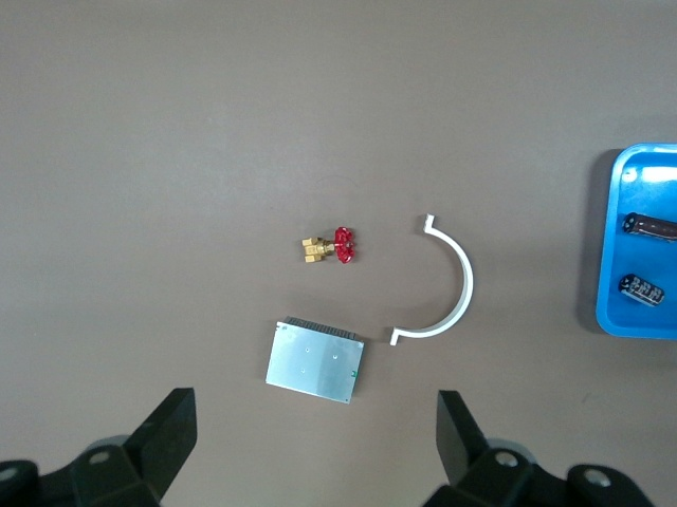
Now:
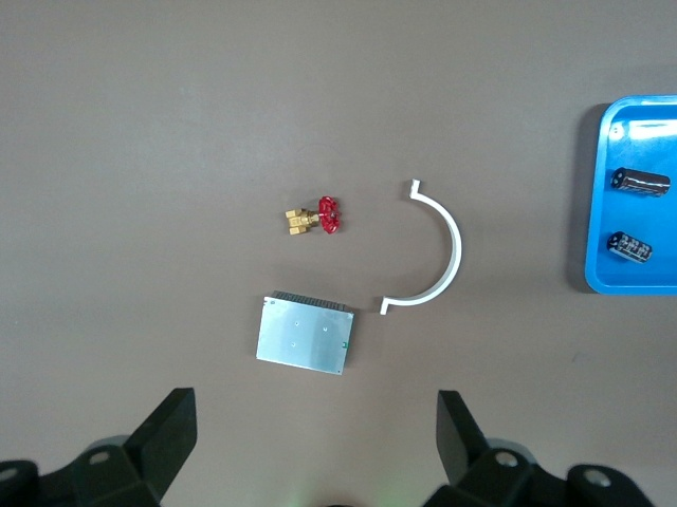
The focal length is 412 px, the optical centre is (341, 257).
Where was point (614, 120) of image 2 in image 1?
[626, 165]
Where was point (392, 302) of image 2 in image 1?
[403, 333]
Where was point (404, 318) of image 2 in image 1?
[413, 349]
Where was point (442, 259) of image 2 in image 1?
[454, 293]
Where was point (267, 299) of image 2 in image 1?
[279, 324]
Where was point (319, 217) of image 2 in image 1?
[335, 246]
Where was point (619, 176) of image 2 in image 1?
[630, 221]
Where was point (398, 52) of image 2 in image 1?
[417, 93]
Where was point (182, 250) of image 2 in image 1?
[200, 272]
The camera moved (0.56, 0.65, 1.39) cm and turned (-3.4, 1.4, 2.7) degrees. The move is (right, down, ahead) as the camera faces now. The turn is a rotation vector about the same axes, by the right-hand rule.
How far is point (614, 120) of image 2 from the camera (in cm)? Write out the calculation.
In image 1: (626, 165)
Lens distortion: small
With the camera's turn undone = (626, 165) rotated by (3.4, -1.4, -2.7) degrees = (611, 128)
Disparity in y = 128 − 120 = 8 px, too small to triangulate
Depth ≈ 54.6 cm
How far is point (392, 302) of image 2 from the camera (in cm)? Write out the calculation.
In image 1: (403, 333)
Lens distortion: small
With the camera's turn undone = (403, 333) rotated by (3.4, -1.4, -2.7) degrees = (395, 305)
Disparity in x = 395 − 392 = 3 px, too small to triangulate
Depth ≈ 59.3 cm
